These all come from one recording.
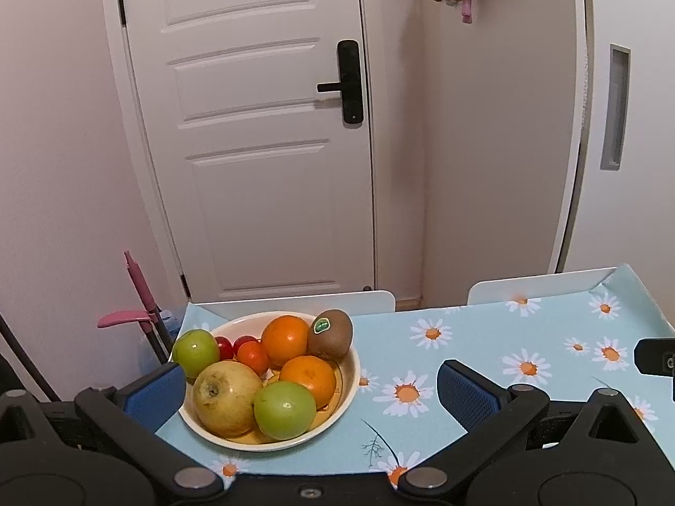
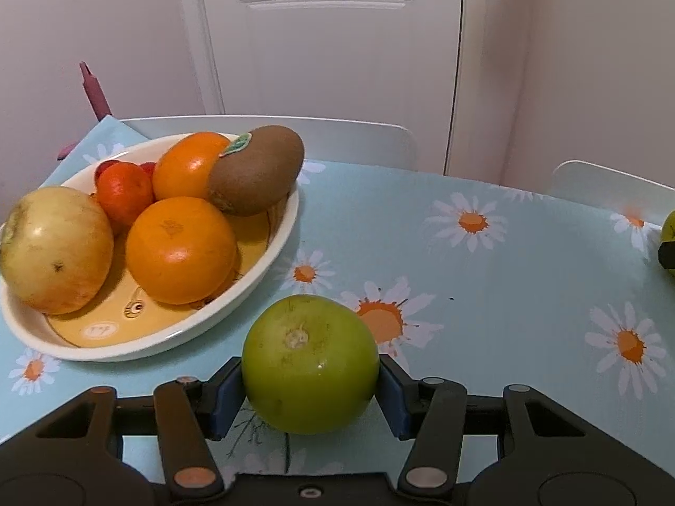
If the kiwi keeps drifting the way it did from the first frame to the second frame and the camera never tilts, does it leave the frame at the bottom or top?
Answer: Top
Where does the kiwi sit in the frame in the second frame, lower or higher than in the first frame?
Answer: Higher
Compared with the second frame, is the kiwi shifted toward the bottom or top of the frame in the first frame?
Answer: Bottom
